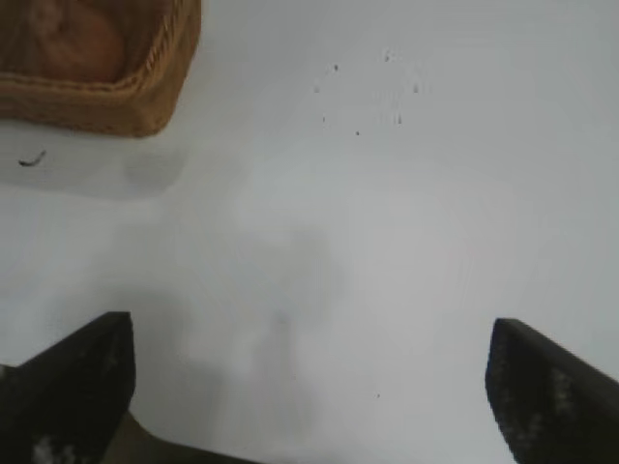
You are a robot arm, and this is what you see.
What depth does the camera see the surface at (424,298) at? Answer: 0.325 metres
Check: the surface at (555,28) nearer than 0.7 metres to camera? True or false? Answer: True
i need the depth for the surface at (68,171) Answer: 0.383 metres
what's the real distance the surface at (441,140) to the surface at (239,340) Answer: 0.220 metres
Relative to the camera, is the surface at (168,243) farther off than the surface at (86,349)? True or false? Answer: True
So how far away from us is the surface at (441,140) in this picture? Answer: 0.395 metres
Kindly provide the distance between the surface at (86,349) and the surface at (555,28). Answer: 0.500 metres
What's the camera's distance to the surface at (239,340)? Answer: 0.312 metres
